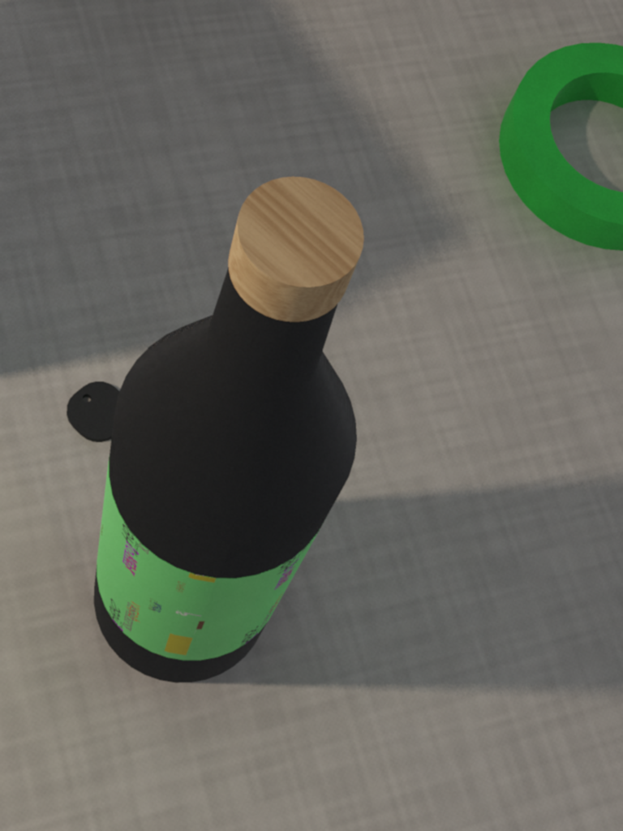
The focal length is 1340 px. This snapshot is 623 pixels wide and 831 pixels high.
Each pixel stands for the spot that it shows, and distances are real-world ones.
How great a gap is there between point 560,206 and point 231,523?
353 millimetres

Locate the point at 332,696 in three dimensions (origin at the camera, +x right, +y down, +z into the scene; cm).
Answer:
(0.9, 12.1, 57.7)

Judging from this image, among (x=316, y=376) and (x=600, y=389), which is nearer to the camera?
(x=316, y=376)

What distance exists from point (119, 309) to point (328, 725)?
21.6 cm

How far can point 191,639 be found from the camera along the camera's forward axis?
501 mm

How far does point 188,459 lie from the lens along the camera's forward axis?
383 mm

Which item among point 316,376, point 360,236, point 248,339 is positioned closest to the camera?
point 360,236

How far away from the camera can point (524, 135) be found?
2.262 ft

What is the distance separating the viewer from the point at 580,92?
73.0 centimetres

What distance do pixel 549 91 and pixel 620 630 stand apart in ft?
0.934

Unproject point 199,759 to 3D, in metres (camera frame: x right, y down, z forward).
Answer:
(-0.047, 0.143, 0.556)

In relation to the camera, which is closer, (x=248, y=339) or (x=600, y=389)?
(x=248, y=339)

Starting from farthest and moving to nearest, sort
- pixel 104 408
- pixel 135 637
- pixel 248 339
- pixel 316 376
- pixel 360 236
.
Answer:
pixel 104 408 → pixel 135 637 → pixel 316 376 → pixel 248 339 → pixel 360 236

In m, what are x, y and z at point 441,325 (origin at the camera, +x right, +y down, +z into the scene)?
(0.064, -0.044, 0.662)

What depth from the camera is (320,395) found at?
37.7cm

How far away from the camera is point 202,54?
27.68 inches

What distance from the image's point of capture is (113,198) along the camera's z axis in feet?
2.158

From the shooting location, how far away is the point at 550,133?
693mm

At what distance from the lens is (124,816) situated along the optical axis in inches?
21.31

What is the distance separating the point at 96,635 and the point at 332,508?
0.398 feet

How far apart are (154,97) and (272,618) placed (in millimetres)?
278

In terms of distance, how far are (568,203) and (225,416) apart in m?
0.361
